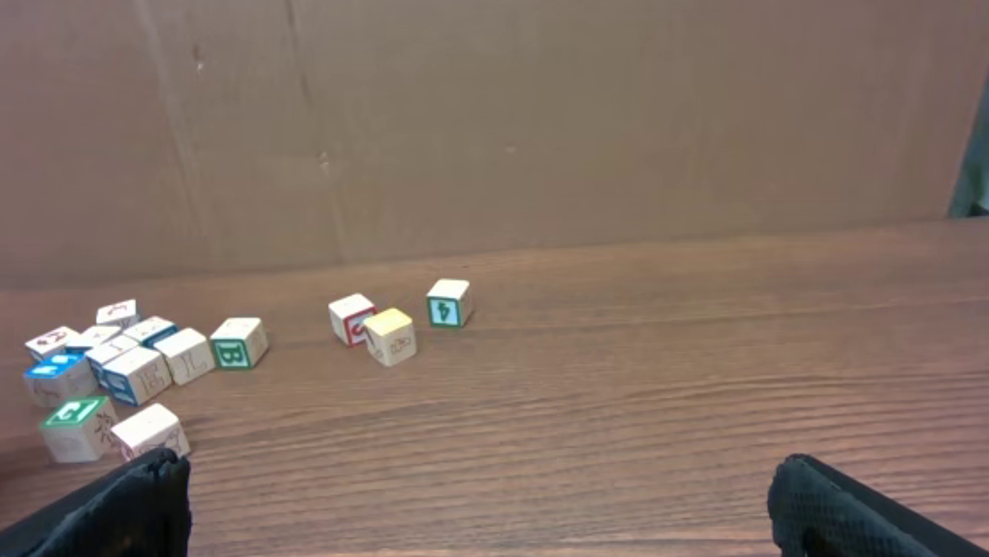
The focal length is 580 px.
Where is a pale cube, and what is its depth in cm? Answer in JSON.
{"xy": [149, 431], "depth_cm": 36.0}
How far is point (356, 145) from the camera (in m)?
0.59
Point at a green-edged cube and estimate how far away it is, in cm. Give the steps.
Position in the image: (450, 295)
Edge pixels: (449, 281), (449, 327)
Size in the image = 327 - 281 = 46 px
Real size ≈ 4.0 cm
Distance from the camera = focal length × real size / size in the image = 580 × 4.0 / 46 = 50.4 cm
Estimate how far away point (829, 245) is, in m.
0.59
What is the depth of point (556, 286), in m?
0.56
